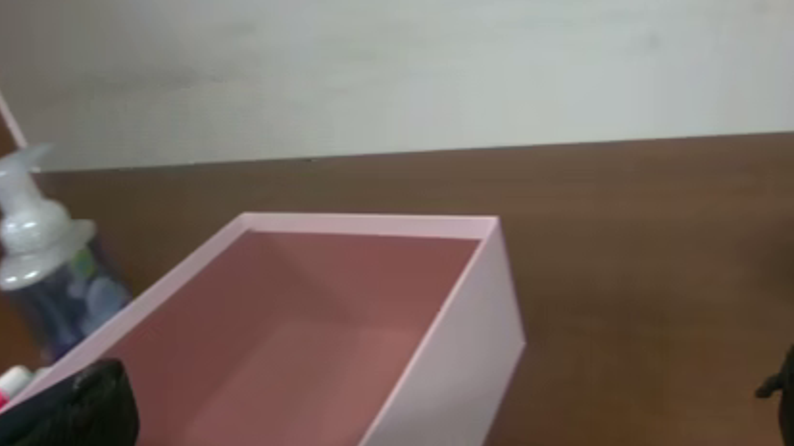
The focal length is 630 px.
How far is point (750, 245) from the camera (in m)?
0.424
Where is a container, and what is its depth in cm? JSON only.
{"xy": [450, 385], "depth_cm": 29.4}
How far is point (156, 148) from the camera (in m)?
0.897
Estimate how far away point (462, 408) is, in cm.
30.5
